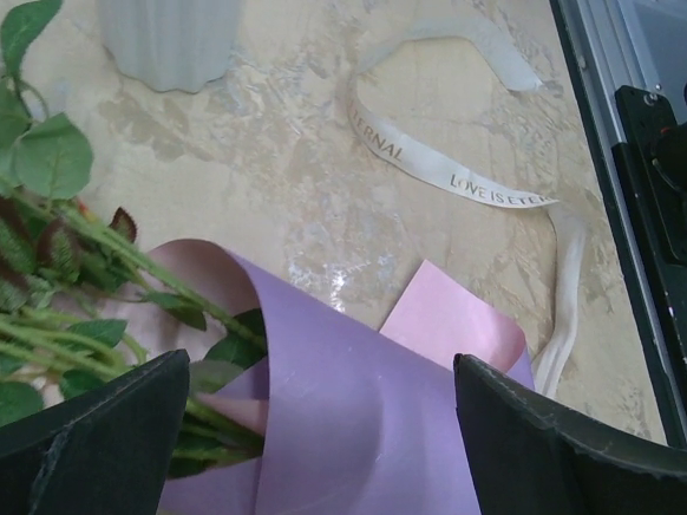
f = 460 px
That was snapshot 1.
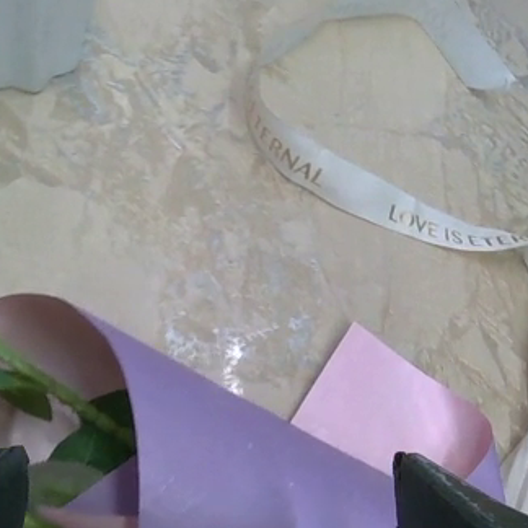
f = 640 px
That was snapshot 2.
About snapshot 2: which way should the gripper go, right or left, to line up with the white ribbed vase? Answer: left
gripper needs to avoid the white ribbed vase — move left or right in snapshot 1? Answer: right
